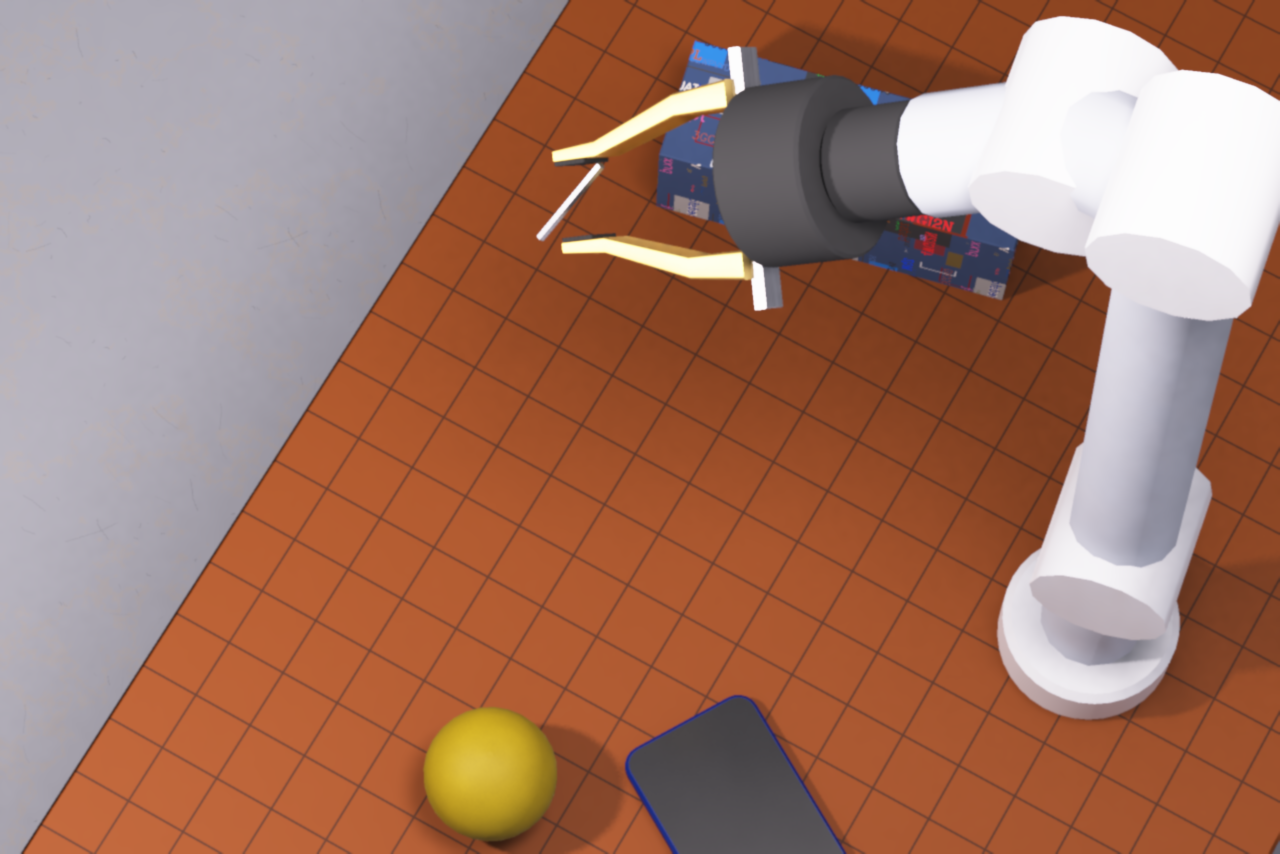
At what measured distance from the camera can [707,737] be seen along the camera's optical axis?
218.2 cm

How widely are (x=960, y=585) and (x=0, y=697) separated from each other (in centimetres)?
84.6

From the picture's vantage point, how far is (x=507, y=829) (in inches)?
83.78

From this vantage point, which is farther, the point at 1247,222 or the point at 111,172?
the point at 111,172

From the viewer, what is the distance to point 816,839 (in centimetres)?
216.4

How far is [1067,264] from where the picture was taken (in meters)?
2.287

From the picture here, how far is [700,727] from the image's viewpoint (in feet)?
7.164

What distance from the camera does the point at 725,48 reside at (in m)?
2.329

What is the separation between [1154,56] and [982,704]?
0.521 m

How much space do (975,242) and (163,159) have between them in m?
0.902

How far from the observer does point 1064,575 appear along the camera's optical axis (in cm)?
203.4

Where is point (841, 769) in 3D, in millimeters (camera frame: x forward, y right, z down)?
(2186, 102, 174)

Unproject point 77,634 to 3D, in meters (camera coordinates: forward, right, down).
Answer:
(2.842, -0.371, 0.137)

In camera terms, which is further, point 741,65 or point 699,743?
point 699,743

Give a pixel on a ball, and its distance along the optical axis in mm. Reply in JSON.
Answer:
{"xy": [490, 774], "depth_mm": 2113}

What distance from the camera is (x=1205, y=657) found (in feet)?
7.254

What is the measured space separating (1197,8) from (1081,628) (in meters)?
0.402
